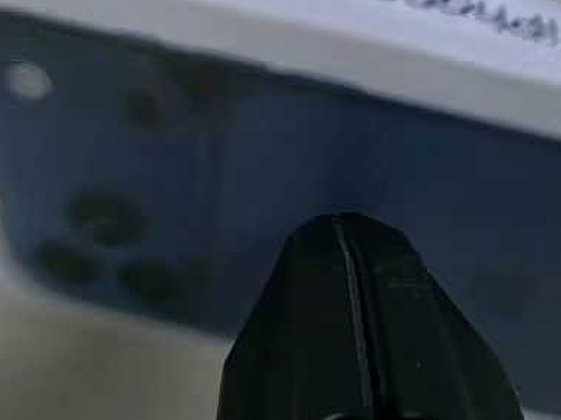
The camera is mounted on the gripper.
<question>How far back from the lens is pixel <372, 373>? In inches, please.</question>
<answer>Approximately 2.4 inches.</answer>
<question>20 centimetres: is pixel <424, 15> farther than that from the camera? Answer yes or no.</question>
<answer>No.</answer>
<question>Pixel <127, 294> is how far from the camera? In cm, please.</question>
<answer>About 12.1 centimetres.</answer>
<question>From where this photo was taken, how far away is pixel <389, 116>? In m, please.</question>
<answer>It's roughly 0.084 metres from the lens.</answer>
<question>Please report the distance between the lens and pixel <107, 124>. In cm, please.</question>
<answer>Looks like 9.1 centimetres.</answer>
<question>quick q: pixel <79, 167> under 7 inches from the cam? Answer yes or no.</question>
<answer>Yes.</answer>
